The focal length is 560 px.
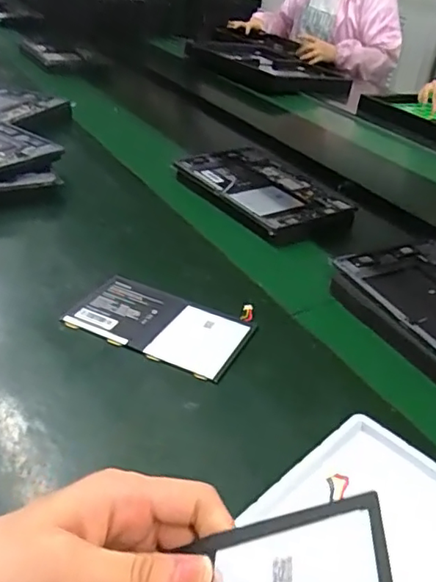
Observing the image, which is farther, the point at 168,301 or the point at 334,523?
the point at 168,301

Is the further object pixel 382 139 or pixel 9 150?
pixel 382 139

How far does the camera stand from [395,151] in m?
1.26

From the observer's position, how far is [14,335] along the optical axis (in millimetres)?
555

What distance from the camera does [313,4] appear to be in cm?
198.3

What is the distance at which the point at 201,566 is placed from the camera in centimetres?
24.4

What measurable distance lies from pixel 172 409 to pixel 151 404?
0.02 m

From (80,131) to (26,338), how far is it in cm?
58.6

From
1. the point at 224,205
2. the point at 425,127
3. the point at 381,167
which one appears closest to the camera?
the point at 224,205

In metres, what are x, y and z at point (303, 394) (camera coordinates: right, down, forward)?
(0.076, 0.090, 0.494)

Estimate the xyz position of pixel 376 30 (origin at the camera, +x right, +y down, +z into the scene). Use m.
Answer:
(0.572, -0.939, 1.911)

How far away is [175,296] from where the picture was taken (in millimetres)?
593

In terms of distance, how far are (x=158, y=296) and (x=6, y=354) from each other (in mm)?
157

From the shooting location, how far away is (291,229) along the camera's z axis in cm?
72.3

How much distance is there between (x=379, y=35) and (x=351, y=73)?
0.15 m

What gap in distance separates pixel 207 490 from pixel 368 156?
3.247 feet

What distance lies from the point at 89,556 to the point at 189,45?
5.699 ft

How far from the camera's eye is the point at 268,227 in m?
0.73

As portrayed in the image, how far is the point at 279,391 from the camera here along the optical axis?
0.50m

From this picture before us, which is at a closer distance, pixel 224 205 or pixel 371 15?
pixel 224 205

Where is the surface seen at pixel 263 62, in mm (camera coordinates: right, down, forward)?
(145, -721, 1702)

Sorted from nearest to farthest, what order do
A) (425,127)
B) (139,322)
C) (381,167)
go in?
(139,322) < (381,167) < (425,127)

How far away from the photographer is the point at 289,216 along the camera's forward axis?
751mm
